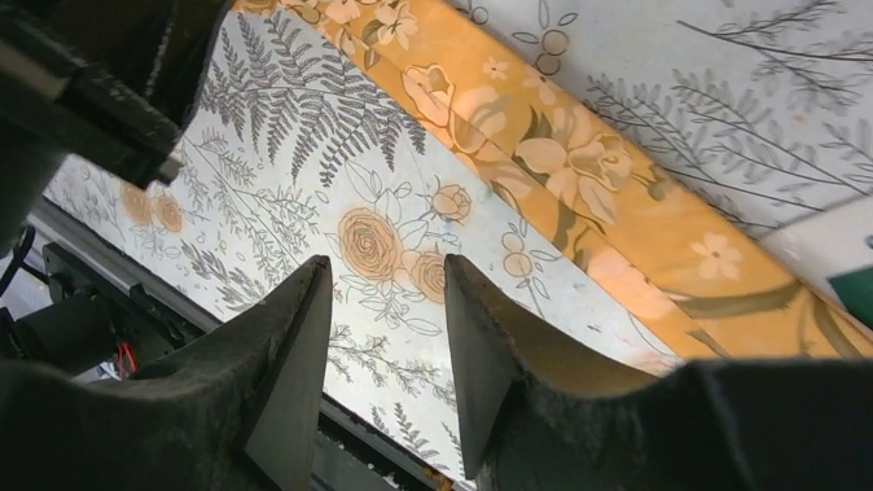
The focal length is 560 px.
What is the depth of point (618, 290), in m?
0.20
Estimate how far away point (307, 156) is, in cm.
29.2
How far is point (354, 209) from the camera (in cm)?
28.2
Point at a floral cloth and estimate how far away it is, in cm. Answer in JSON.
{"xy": [722, 302], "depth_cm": 18.2}
